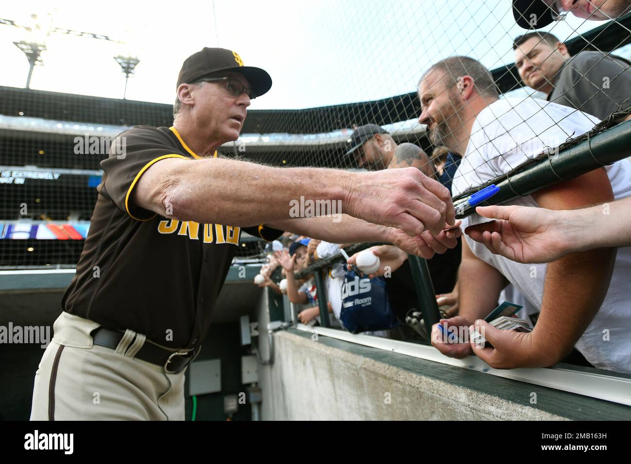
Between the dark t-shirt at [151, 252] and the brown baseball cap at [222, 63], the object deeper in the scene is the brown baseball cap.
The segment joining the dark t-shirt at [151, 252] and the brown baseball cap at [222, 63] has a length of 66.9 centimeters.
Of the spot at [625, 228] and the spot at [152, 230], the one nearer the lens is the spot at [625, 228].
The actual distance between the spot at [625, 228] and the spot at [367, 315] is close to 100.0 centimeters.
